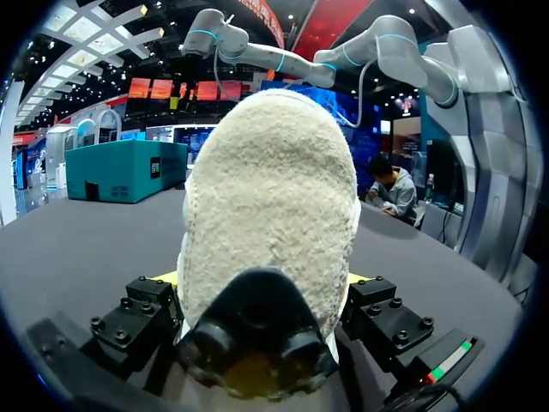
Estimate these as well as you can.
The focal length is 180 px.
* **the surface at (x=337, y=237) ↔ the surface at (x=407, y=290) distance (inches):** 6
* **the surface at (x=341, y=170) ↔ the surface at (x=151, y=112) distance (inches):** 222
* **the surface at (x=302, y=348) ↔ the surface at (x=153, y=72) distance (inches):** 239
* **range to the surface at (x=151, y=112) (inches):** 150
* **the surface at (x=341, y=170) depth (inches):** 2
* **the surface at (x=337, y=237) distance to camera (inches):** 2
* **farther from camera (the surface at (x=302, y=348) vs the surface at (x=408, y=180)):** surface at (x=408, y=180)
